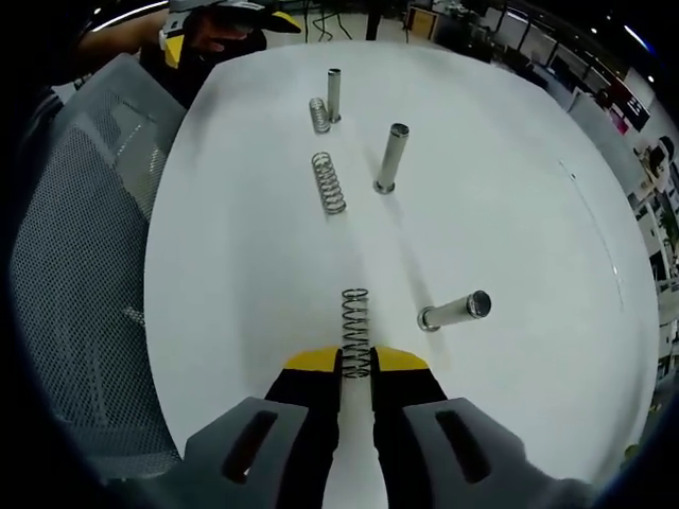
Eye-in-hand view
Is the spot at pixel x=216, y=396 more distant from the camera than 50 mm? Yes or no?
yes
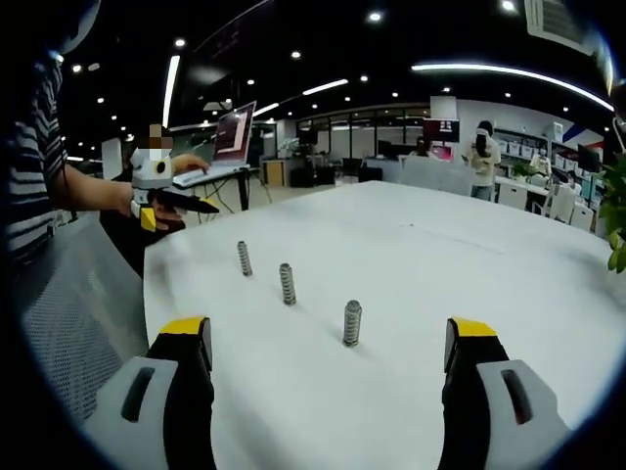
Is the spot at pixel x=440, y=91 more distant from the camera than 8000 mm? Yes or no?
no
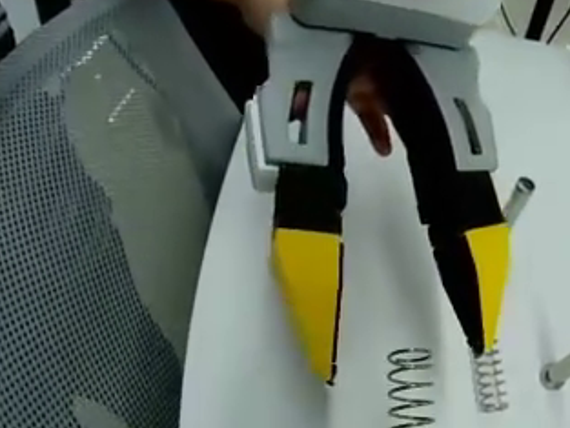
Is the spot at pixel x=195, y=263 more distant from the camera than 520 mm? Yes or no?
no
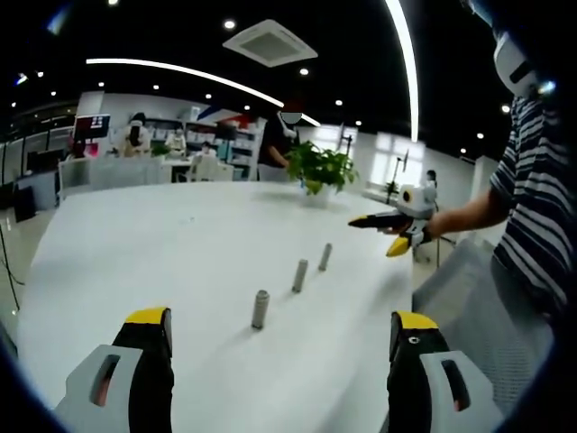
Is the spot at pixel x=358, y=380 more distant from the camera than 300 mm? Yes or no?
no
